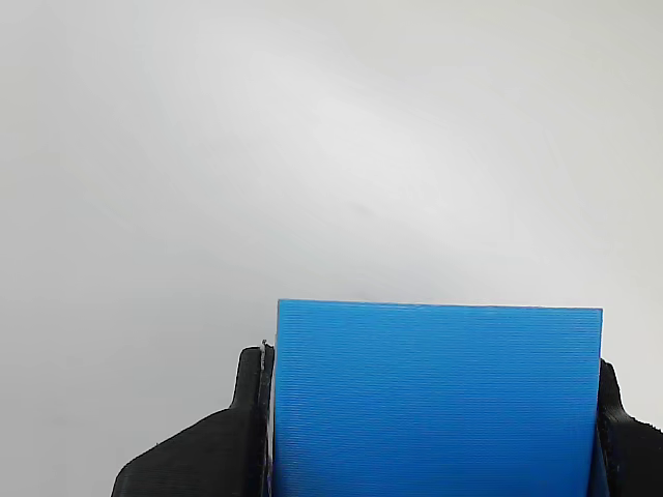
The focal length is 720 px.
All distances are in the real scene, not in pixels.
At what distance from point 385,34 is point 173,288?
0.353 ft

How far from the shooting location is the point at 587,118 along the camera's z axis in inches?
8.77

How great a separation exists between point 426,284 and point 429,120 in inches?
2.04

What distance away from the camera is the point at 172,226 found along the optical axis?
0.223 m

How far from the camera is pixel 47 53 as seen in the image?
23.0 centimetres

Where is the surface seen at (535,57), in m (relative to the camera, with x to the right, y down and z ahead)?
(0.062, -0.065, 0.225)

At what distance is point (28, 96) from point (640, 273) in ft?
0.731

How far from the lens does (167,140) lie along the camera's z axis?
226 millimetres

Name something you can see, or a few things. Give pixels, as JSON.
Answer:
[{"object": "cube", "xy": [436, 398]}]

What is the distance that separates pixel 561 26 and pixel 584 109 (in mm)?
31

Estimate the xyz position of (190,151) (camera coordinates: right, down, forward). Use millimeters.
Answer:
(-52, -32, 225)

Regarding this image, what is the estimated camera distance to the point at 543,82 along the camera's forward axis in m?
0.224

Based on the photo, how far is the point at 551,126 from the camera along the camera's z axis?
0.223 meters

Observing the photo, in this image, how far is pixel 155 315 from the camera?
221 millimetres

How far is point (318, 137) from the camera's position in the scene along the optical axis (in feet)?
0.736
